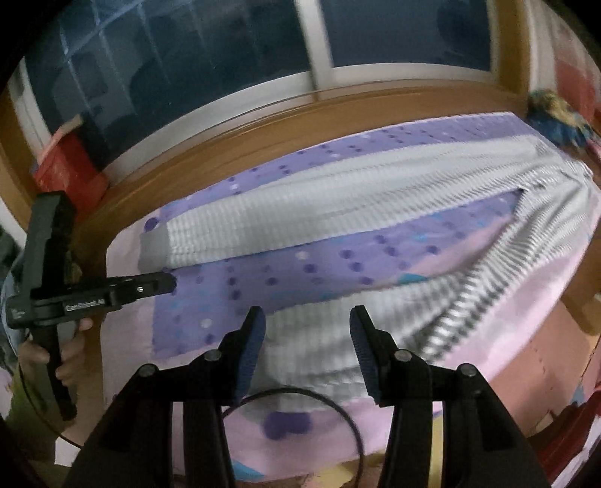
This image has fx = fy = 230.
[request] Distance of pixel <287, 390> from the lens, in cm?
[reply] about 16.8 centimeters
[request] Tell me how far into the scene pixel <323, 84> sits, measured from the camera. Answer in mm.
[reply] about 408 millimeters
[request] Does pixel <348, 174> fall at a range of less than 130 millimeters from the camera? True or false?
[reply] false
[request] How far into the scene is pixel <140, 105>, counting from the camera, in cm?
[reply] about 33.5 centimeters
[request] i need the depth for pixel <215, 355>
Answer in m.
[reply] about 0.074 meters
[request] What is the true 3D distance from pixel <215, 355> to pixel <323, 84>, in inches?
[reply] about 20.8 inches
